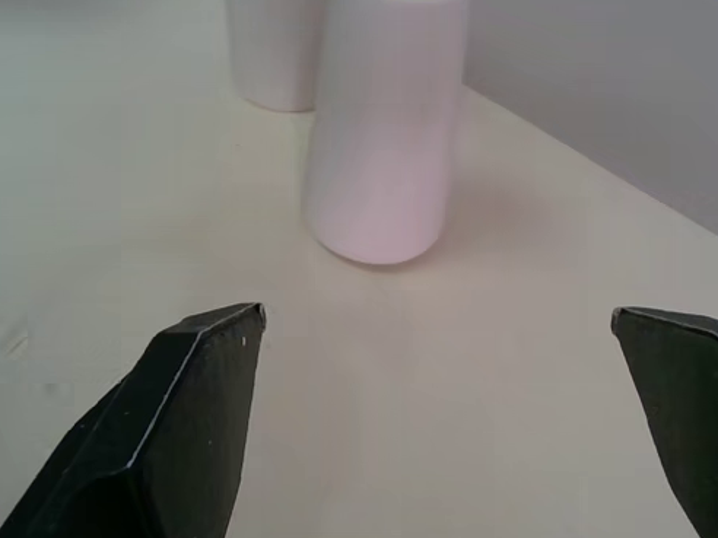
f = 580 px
What distance separates the spot at (209, 525) from the spot at (645, 334), in cm? Answer in a sentence.
=> In the real scene, the spot at (209, 525) and the spot at (645, 334) are separated by 7.1 centimeters, point to point.
Give the 3D distance separating the spot at (282, 98) and the spot at (369, 295). [cm] Answer in a sentence.
=> The distance of the spot at (282, 98) from the spot at (369, 295) is about 15.8 centimeters.
What's the distance from my viewpoint to the spot at (209, 525), in cm? Answer in a sentence.
=> The range from the camera to the spot at (209, 525) is 7.6 centimeters.
Let me know the depth of the spot at (367, 201). [cm] Answer in a sentence.
=> The range from the camera to the spot at (367, 201) is 27.4 centimeters.
camera to the spot at (324, 79) longer than camera to the spot at (369, 295)? (Y/N)
=> N
